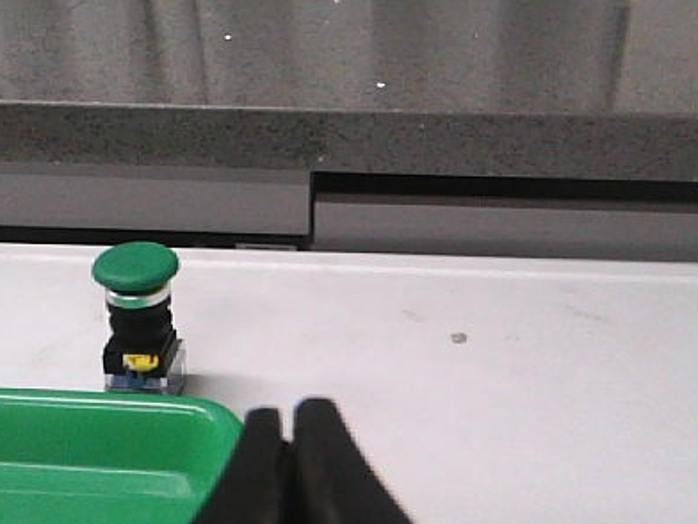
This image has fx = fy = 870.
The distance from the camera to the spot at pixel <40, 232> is 0.564 metres.
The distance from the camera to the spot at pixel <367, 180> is 0.552 metres.
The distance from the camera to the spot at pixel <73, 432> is 0.374 metres.
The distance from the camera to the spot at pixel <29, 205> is 0.552 metres.
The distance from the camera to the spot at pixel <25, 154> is 0.521 metres.
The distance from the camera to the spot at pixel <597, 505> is 0.375 metres.
